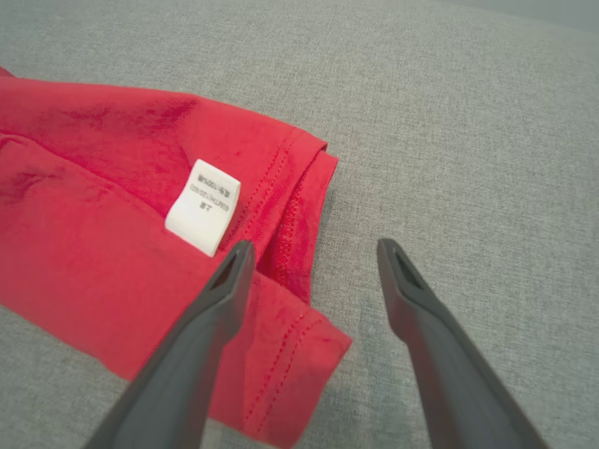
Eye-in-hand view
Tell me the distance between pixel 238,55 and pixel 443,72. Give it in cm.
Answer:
15.1 centimetres.
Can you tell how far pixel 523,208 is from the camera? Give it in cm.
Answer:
17.2 centimetres.
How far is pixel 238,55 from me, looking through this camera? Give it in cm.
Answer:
22.6 centimetres.
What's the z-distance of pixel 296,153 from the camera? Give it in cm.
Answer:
13.6 centimetres.
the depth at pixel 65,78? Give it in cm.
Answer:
21.7 centimetres.
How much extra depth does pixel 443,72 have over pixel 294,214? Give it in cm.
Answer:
8.8 centimetres.
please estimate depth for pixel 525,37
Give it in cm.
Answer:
25.3 centimetres.
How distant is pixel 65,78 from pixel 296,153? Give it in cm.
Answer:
20.0 centimetres.
